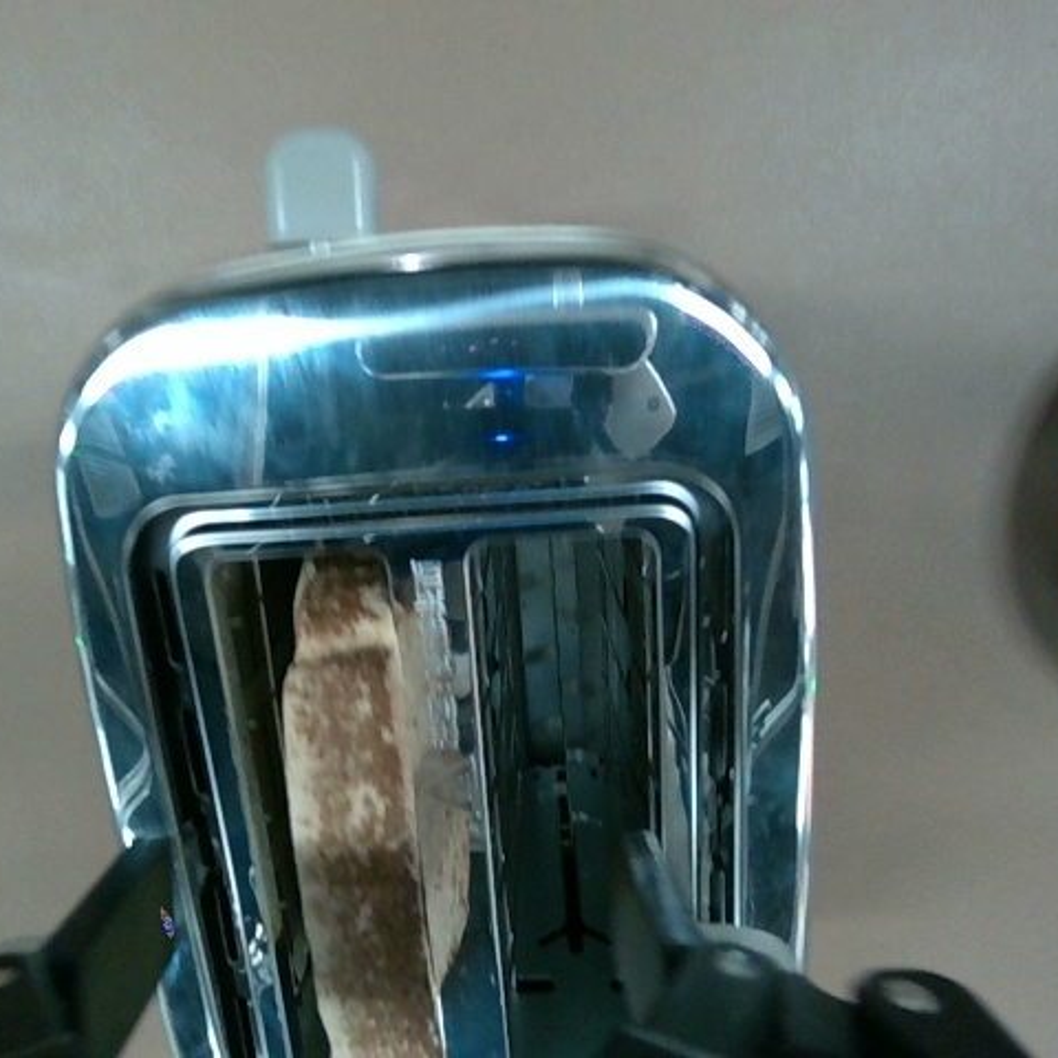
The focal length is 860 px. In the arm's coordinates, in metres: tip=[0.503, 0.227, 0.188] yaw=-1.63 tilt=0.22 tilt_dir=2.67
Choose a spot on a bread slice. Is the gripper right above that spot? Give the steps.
Bread slice: pixel (386, 904)
Where the gripper would land: (396, 861)
Gap right in the image ≈ 0.002 m
Gap up in the image ≈ 0.011 m (as if seen from straight overhead; perspective puts the point's pixel below the landing spot)
Image right, in the arm's axes = (cos(yaw), sin(yaw)) = (cos(-1.63), sin(-1.63)) = (-0.059, -0.998)
Image up, in the arm's axes = (-sin(yaw), cos(yaw)) = (0.998, -0.059)
Move = gap right × image right + gap up × image up = 0.002 × (-0.059, -0.998) + 0.011 × (0.998, -0.059) = (0.011, -0.003) m
New position = tip + move = (0.503, 0.227) + (0.011, -0.003) = (0.514, 0.224) m
Length of the move = √(0.011² + (-0.003)²) = 0.011 m
Lined up (within 0.02 m)? 0.011 < 0.02, so yes
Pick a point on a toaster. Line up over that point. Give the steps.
Toaster: pixel (538, 419)
Where the gripper would land: (396, 861)
Gap right in the image ≈ 0.027 m
Gap up in the image ≈ 0.083 m
Image right, in the arm's axes = (cos(yaw), sin(yaw)) = (cos(-1.63), sin(-1.63)) = (-0.059, -0.998)
Image up, in the arm's axes = (-sin(yaw), cos(yaw)) = (0.998, -0.059)
Move = gap right × image right + gap up × image up = 0.027 × (-0.059, -0.998) + 0.083 × (0.998, -0.059) = (0.081, -0.032) m
New position = tip + move = (0.503, 0.227) + (0.081, -0.032) = (0.584, 0.195) m
Length of the move = √(0.081² + (-0.032)²) = 0.087 m
Lined up before the move (within 0.02 m)? 0.087 ≥ 0.02, so no
